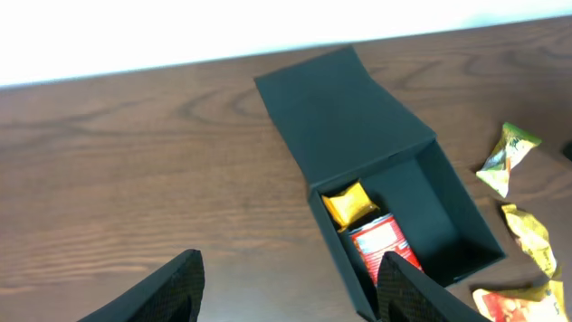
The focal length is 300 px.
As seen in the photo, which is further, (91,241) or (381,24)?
(381,24)

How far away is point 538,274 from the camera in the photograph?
43.9 centimetres

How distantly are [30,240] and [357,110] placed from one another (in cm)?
55.5

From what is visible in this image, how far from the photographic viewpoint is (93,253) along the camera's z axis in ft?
1.464

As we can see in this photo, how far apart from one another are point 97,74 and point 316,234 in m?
0.499

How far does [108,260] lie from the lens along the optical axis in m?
0.444

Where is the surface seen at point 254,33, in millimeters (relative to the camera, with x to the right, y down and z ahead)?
(-57, -236, 541)

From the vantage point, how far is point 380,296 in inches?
3.66

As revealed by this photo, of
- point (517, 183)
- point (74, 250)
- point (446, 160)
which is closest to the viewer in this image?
point (446, 160)

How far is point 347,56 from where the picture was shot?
0.562 metres

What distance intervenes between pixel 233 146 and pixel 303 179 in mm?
132

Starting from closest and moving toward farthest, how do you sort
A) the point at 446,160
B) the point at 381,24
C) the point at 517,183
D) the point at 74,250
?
the point at 446,160 → the point at 74,250 → the point at 517,183 → the point at 381,24

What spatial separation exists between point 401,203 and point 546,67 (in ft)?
1.366

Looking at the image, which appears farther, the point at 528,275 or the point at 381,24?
the point at 381,24

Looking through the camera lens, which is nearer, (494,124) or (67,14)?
(67,14)

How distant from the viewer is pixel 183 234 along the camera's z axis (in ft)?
1.497

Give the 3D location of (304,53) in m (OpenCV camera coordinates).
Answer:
(0.036, -0.207, 0.566)

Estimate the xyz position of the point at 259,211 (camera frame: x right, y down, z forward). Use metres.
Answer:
(-0.042, 0.080, 0.468)

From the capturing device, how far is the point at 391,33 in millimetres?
588

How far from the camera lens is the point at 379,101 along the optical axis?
1.639ft

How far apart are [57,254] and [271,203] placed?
0.333 metres

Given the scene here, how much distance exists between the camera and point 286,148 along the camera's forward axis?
0.502m

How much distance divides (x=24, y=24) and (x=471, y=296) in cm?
80.2
